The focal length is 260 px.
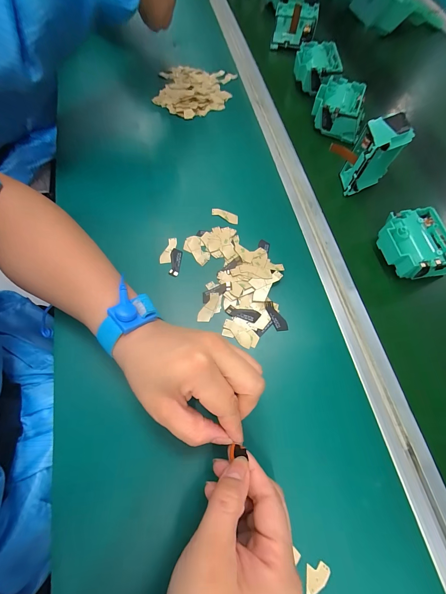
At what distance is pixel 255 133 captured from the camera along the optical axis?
0.449m

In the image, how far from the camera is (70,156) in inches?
17.50

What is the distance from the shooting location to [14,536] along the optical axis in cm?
23.7

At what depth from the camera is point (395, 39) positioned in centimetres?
52.3

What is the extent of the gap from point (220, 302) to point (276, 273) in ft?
0.235

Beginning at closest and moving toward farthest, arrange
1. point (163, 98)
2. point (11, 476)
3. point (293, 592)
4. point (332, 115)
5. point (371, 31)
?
point (293, 592) < point (11, 476) < point (332, 115) < point (163, 98) < point (371, 31)

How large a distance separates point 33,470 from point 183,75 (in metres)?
0.592

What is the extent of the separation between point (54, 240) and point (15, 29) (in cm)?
19.8

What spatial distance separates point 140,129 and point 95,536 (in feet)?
1.761

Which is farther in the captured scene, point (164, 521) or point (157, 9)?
point (157, 9)

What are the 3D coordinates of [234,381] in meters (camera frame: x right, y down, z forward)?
(0.008, 0.061, 0.183)

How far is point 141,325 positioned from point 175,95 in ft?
1.294

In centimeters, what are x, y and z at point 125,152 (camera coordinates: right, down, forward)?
(-17.0, -24.8, 45.0)

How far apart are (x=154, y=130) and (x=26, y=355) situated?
1.266 feet

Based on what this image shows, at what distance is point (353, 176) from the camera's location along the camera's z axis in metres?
0.338

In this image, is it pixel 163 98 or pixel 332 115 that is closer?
pixel 332 115

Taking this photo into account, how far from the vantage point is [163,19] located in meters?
0.464

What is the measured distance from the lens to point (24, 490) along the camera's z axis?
0.823 feet

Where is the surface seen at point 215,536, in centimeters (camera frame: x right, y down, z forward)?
(-0.4, 13.9, 14.4)

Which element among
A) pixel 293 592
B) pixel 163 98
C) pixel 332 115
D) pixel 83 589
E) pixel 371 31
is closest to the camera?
pixel 293 592

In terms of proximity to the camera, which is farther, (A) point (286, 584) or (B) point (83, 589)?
(B) point (83, 589)

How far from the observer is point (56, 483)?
24.0 centimetres

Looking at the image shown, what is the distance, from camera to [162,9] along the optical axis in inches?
17.35
